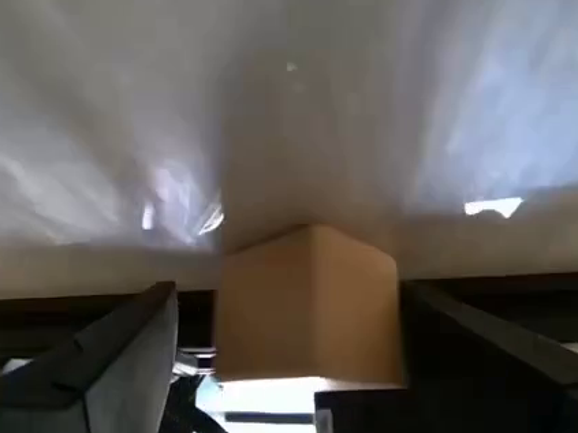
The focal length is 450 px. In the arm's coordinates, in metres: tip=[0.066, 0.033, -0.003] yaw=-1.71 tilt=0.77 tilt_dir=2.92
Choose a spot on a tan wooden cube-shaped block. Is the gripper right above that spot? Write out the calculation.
Tan wooden cube-shaped block: at (305, 305)
Going straight down, the gripper lands at: (284, 273)
Error right in the picture ≈ 0.002 m
Error up in the picture ≈ 0.022 m, ignoring height (the point only appears below the landing spot because of the viewpoint)
Picture right, in the arm's axes = (cos(yaw), sin(yaw)) = (cos(-1.71), sin(-1.71)) = (-0.139, -0.990)
Picture up, in the arm's axes = (-sin(yaw), cos(yaw)) = (0.990, -0.139)
Move = error right · picture right + error up · picture up = 0.002 · (-0.139, -0.990) + 0.022 · (0.990, -0.139) = (0.022, -0.005) m
Target = tip + move = (0.066, 0.033) + (0.022, -0.005) = (0.088, 0.028) m
Distance to move = √(0.022² + (-0.005)²) = 0.023 m
Lined up (within 0.02 m)? 0.023 ≥ 0.02, so no
